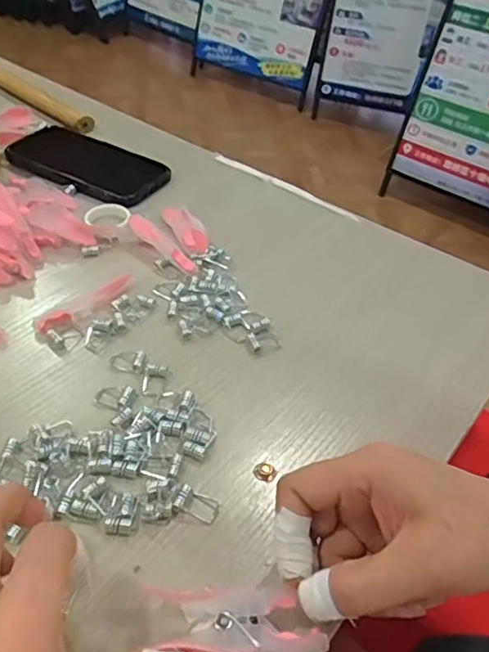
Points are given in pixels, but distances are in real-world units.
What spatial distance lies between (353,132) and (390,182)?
1.685ft

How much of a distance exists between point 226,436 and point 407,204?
1920 millimetres

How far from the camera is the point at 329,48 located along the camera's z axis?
8.103ft

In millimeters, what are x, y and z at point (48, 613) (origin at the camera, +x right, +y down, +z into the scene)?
(-66, 97, 195)

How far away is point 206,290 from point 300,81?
243.1 centimetres

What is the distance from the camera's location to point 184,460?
0.322m

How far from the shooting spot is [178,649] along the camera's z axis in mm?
231

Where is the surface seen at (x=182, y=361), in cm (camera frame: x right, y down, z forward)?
(-4.0, 2.3, 37.8)

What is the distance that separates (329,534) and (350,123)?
2.520 metres

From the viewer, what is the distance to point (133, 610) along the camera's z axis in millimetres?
264

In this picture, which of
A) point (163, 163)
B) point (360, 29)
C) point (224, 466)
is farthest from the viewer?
point (360, 29)

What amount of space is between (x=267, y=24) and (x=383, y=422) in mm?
2648

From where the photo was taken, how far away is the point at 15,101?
0.665 meters

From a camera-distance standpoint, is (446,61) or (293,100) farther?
(293,100)

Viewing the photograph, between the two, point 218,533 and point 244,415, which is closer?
point 218,533

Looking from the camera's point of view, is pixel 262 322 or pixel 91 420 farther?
pixel 262 322

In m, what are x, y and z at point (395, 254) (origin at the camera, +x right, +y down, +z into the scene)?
(0.128, -0.061, 0.494)

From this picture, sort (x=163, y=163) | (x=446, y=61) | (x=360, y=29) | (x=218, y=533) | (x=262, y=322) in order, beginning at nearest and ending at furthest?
(x=218, y=533), (x=262, y=322), (x=163, y=163), (x=446, y=61), (x=360, y=29)

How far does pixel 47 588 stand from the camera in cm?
20.4

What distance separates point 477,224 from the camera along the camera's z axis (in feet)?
6.497

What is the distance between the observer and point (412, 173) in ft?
6.605

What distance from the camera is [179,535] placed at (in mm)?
292

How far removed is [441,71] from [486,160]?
321 millimetres
